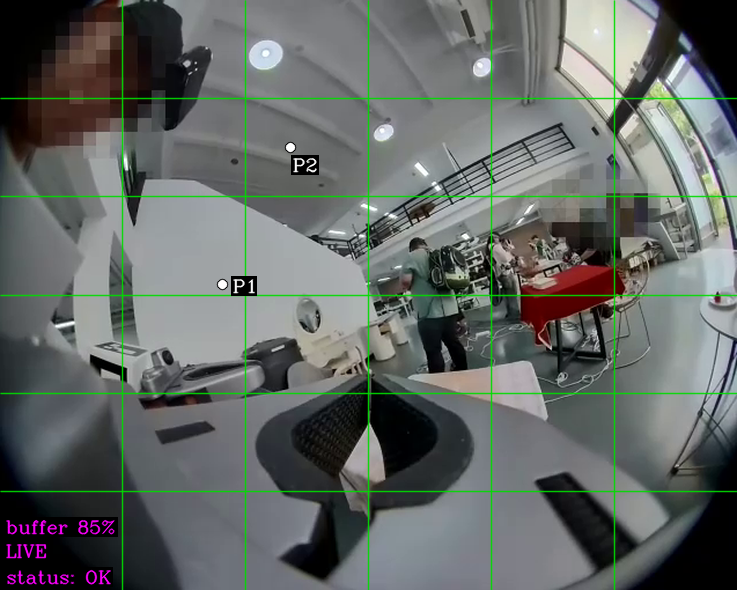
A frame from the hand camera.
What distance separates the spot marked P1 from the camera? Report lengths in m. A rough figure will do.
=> 1.8 meters
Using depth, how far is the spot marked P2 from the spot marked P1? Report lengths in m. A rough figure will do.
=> 4.7 meters
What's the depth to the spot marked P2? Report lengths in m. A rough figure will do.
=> 3.9 meters
